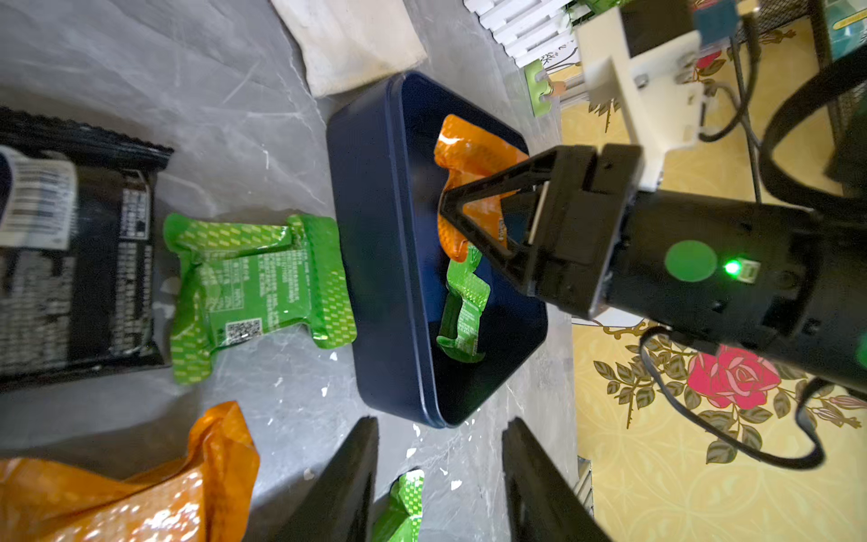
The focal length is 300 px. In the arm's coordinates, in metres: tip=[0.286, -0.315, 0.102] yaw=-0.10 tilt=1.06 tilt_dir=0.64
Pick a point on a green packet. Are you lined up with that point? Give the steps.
Green packet: pixel (263, 277)
Where the gripper would land if lowered straight down: (283, 390)
Error right in the picture ≈ -0.021 m
Error up in the picture ≈ 0.050 m
Picture right, in the arm's axes = (cos(yaw), sin(yaw)) = (cos(-0.10), sin(-0.10)) = (0.995, -0.100)
Picture up, in the arm's axes = (-sin(yaw), cos(yaw)) = (0.100, 0.995)
Move = error right × picture right + error up × picture up = -0.021 × (0.995, -0.100) + 0.050 × (0.100, 0.995) = (-0.016, 0.052) m
New position = tip + move = (0.286, -0.315) + (-0.016, 0.052) = (0.270, -0.263) m
Distance to move = √((-0.016)² + 0.052²) = 0.054 m
Lined up (within 0.02 m)? 0.054 ≥ 0.02, so no
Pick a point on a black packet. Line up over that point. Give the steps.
Black packet: pixel (76, 172)
Where the gripper would land if lowered straight down: (283, 390)
Error right in the picture ≈ -0.078 m
Error up in the picture ≈ 0.076 m
Picture right, in the arm's axes = (cos(yaw), sin(yaw)) = (cos(-0.10), sin(-0.10)) = (0.995, -0.100)
Picture up, in the arm's axes = (-sin(yaw), cos(yaw)) = (0.100, 0.995)
Move = error right × picture right + error up × picture up = -0.078 × (0.995, -0.100) + 0.076 × (0.100, 0.995) = (-0.070, 0.083) m
New position = tip + move = (0.286, -0.315) + (-0.070, 0.083) = (0.216, -0.232) m
Distance to move = √((-0.070)² + 0.083²) = 0.109 m
Already lined up (within 0.02 m)? 0.109 ≥ 0.02, so no
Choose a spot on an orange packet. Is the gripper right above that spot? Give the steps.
Orange packet: pixel (471, 151)
Where the gripper would land if lowered straight down: (283, 390)
Error right in the picture ≈ 0.077 m
Error up in the picture ≈ 0.131 m
Picture right, in the arm's axes = (cos(yaw), sin(yaw)) = (cos(-0.10), sin(-0.10)) = (0.995, -0.100)
Picture up, in the arm's axes = (-sin(yaw), cos(yaw)) = (0.100, 0.995)
Move = error right × picture right + error up × picture up = 0.077 × (0.995, -0.100) + 0.131 × (0.100, 0.995) = (0.090, 0.123) m
New position = tip + move = (0.286, -0.315) + (0.090, 0.123) = (0.376, -0.192) m
Distance to move = √(0.090² + 0.123²) = 0.152 m
Lined up (within 0.02 m)? 0.152 ≥ 0.02, so no
